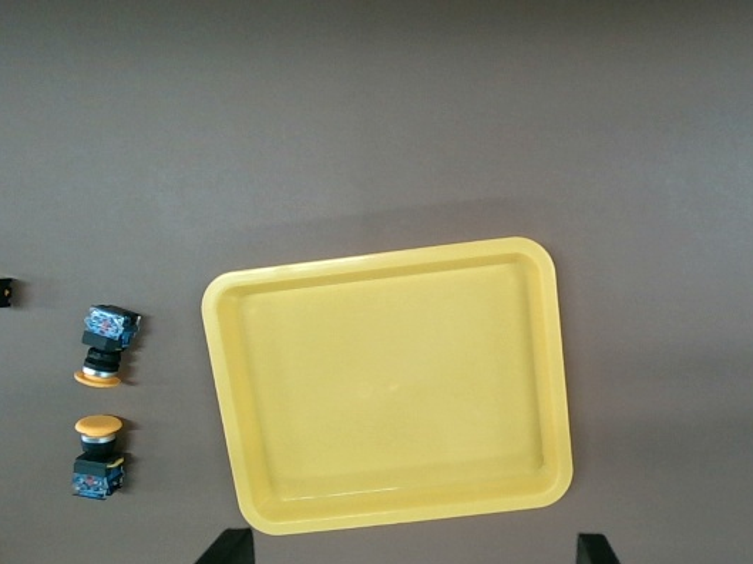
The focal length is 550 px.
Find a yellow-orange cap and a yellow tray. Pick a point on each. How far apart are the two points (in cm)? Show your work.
Yellow-orange cap: pixel (94, 426), depth ≈ 54.1 cm
Yellow tray: pixel (392, 383), depth ≈ 55.4 cm
Gap across the image ≈ 29.7 cm
Depth gap = 55.4 − 54.1 = 1.3 cm
Total distance = √(gap across the image² + depth gap²) = √(29.7² + 1.3²) = 29.7 cm
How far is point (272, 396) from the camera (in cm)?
55.8
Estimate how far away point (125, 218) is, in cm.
53.4
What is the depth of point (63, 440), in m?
0.570
